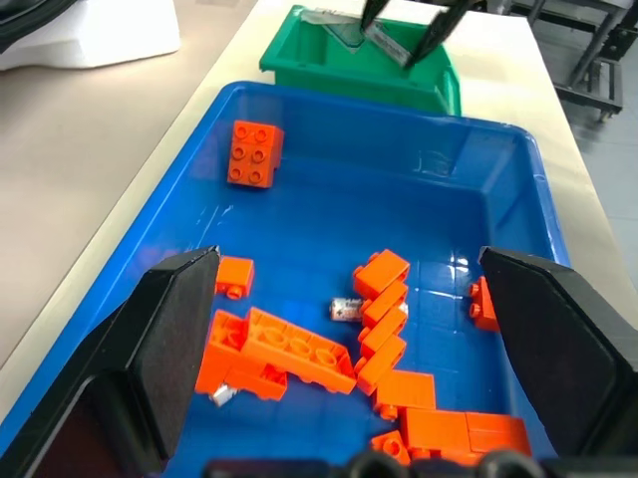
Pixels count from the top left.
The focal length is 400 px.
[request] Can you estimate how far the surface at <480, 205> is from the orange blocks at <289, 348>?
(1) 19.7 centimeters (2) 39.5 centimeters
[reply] 1
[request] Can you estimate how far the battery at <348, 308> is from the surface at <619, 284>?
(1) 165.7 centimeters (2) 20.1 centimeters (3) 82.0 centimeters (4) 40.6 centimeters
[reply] 2
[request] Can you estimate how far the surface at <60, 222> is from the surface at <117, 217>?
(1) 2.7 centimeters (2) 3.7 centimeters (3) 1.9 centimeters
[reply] 2
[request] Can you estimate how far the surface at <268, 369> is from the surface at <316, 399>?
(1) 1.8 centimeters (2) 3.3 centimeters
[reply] 2
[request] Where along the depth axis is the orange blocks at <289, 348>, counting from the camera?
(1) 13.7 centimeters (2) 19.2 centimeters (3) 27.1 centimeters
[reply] 2
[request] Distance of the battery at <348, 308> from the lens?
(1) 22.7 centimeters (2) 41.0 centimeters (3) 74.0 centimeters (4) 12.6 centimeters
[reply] 1
